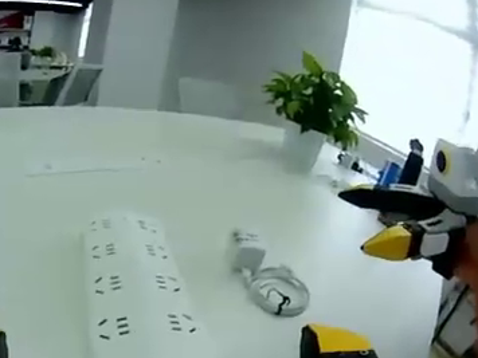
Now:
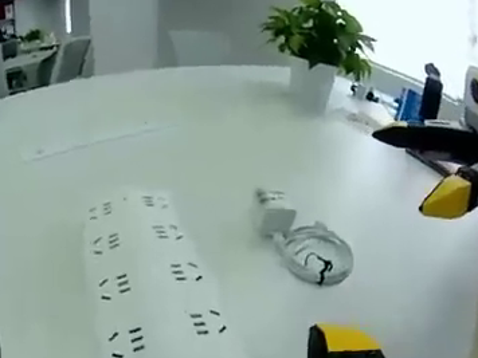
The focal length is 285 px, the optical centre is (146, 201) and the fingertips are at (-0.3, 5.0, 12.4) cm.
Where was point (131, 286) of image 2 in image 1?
[122, 286]
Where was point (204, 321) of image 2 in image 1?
[178, 321]
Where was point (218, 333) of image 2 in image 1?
[189, 332]
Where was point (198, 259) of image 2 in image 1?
[178, 275]
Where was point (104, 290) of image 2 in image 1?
[98, 286]
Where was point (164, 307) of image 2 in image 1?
[147, 306]
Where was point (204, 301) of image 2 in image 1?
[179, 306]
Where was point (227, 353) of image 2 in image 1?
[196, 348]
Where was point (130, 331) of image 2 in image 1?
[118, 320]
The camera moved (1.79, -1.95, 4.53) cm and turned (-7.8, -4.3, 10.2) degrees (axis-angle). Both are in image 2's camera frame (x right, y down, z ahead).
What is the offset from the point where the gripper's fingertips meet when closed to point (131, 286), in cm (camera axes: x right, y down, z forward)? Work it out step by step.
Match in image 1: (122, 286)
Lens distortion: small
Corrected for the turn = (122, 286) rotated by (7.8, 4.3, -10.2) degrees = (155, 246)
Parallax in y = 246 - 286 = -40 px
Pixels from centre = 246 - 201 = 45 px
Depth = (focal length * move down - pixels from centre * move ahead) / parallax = (285 * (-1.95) - 45 * 4.53) / (-40) = (-555.75 - 203.85) / (-40) = -759.6 / (-40) = 19.0 cm
Right of the camera ~ -1.0 cm
Down from the camera ~ 5.9 cm
From the fingertips = (right, down, depth) - fingertips = (-1.0, 5.9, 19.0) - (-0.3, 5.0, 12.4) = (-0.7, 0.9, 6.6) cm
Between the fingers? no
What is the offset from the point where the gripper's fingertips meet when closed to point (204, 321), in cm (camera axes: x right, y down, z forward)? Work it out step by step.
Match in image 1: (178, 321)
Lens distortion: noticeable, but triangulation still works here
Corrected for the turn = (178, 321) rotated by (7.8, 4.3, -10.2) degrees = (215, 270)
Parallax in y = 270 - 321 = -51 px
Pixels from centre = 270 - 201 = 69 px
Depth = (focal length * move down - pixels from centre * move ahead) / parallax = (285 * (-1.95) - 69 * 4.53) / (-51) = (-555.75 - 312.57) / (-51) = -868.32 / (-51) = 17.0 cm
Right of the camera ~ 3.7 cm
Down from the camera ~ 7.8 cm
From the fingertips = (right, down, depth) - fingertips = (3.7, 7.8, 17.0) - (-0.3, 5.0, 12.4) = (4.0, 2.8, 4.6) cm
Between the fingers? no
